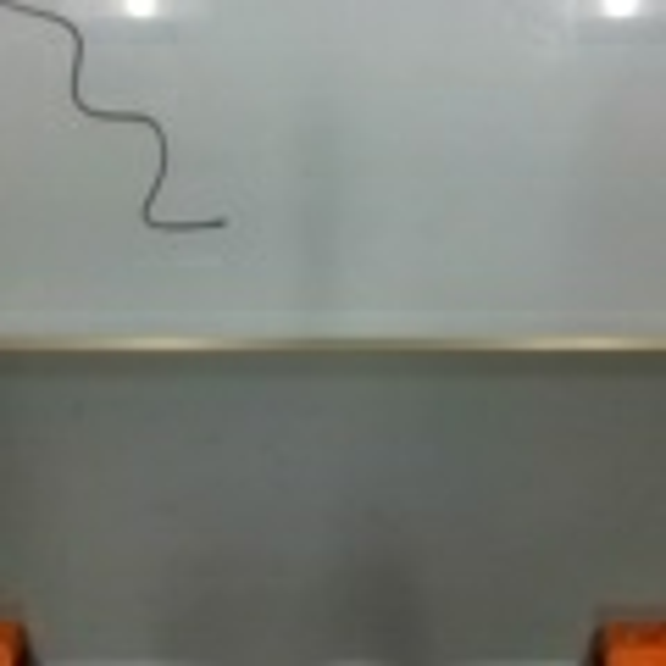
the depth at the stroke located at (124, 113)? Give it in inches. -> 11.4 inches from the camera.
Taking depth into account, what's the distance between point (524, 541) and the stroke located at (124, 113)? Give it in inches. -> Estimated: 9.3 inches.
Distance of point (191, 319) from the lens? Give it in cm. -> It's roughly 32.0 centimeters from the lens.
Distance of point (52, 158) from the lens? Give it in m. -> It's about 0.294 meters away.
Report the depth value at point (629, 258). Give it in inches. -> About 12.3 inches.
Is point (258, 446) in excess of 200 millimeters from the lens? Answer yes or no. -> yes
